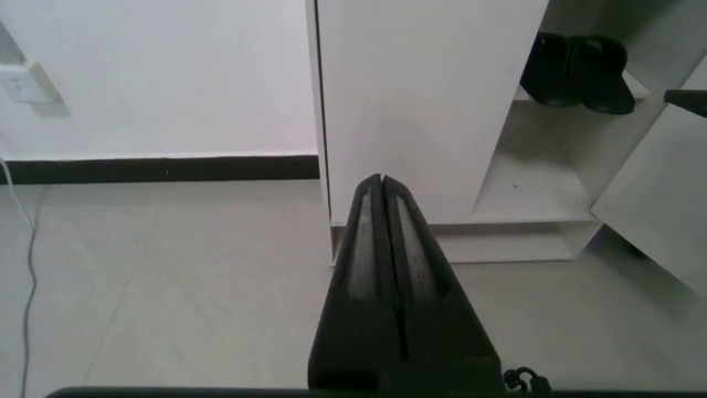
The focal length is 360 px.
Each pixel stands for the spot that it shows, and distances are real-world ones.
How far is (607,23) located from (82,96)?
918 mm

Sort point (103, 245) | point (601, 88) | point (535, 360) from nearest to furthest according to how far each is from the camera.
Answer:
point (601, 88)
point (535, 360)
point (103, 245)

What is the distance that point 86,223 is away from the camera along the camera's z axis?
734 mm

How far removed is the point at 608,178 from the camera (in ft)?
1.855

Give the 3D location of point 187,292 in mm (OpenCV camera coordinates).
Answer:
(-293, 160, 645)

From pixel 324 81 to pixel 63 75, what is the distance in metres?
0.546

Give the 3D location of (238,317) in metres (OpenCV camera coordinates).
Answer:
(-0.193, 0.196, 0.617)

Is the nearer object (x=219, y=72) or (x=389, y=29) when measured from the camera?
(x=389, y=29)

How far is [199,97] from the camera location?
0.672 meters

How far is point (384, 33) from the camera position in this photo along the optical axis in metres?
0.362

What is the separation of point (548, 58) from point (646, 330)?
50.5 centimetres

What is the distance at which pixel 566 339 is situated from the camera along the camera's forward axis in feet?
1.995

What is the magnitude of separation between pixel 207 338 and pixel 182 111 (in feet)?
1.392

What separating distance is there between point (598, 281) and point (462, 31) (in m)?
0.577

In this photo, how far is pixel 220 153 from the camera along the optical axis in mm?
759

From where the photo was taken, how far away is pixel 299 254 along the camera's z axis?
0.694 meters

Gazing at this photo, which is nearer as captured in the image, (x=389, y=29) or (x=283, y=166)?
(x=389, y=29)

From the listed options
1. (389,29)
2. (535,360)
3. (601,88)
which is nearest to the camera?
(389,29)

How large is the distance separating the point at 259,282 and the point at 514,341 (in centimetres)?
46.0

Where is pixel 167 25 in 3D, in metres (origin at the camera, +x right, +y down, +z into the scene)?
(-0.299, -0.292, 0.583)

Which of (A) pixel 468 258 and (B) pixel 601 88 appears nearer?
(B) pixel 601 88

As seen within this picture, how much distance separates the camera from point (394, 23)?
1.166 feet

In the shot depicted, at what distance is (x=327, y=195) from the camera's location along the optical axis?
0.527 meters
